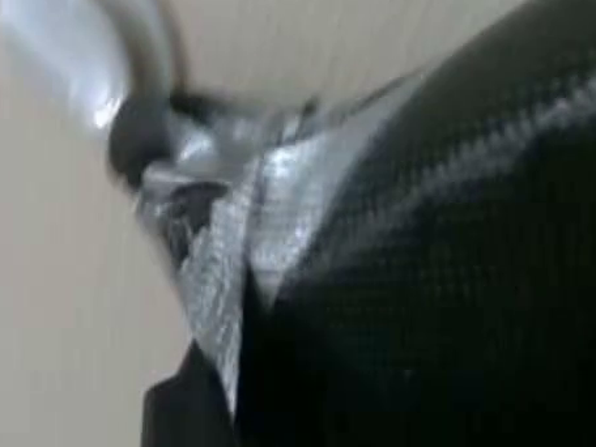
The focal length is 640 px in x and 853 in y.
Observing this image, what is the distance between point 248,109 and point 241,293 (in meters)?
0.033

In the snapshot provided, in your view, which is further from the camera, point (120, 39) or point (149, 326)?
point (149, 326)

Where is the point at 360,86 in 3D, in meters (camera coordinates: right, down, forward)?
(0.010, -0.017, 0.115)

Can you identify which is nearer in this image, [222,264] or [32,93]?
[222,264]

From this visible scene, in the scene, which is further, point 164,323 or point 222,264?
point 164,323

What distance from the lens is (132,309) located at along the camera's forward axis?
193 mm

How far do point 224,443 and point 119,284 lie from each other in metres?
0.092

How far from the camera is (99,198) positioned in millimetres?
172

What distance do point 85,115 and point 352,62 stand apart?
6.7 centimetres

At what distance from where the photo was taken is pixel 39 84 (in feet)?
0.517

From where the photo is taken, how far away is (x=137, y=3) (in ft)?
0.428

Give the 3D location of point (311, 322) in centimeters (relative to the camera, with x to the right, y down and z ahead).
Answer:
(0.2, 1.2, 10.7)

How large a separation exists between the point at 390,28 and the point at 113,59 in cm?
5.9

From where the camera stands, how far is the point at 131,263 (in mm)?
181

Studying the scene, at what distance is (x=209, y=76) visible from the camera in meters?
0.132

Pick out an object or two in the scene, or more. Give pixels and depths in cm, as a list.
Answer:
- hook (67,21): 13.7 cm

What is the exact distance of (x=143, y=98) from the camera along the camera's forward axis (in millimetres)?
135

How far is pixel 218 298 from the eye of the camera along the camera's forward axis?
0.376 ft
